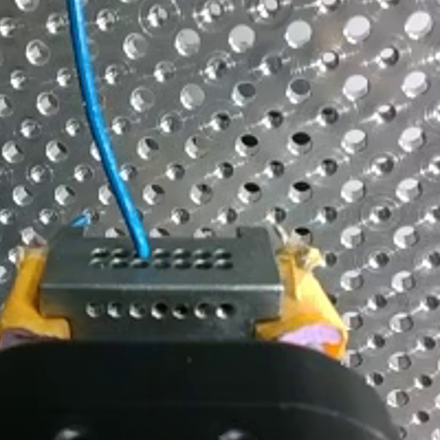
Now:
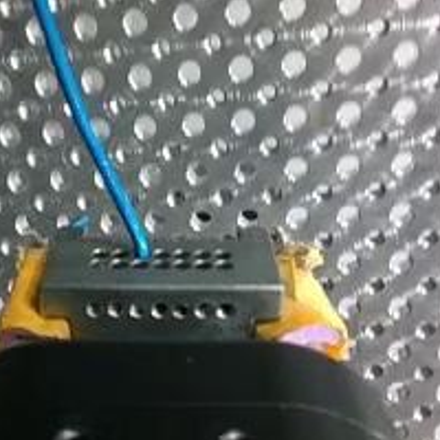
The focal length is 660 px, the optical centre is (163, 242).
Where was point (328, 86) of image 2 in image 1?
out of view
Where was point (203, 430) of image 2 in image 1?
on the gripper
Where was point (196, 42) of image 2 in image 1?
out of view
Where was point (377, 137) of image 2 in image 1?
out of view
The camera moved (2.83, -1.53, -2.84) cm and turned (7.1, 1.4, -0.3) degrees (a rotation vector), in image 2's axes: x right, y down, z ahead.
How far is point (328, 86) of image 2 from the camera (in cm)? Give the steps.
Same point in image 1: out of view, so can't triangulate
Depth ~ 25.1 cm
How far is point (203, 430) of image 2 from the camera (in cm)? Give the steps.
Same point in image 1: it moves with the camera, so can't triangulate
Depth ~ 7.7 cm
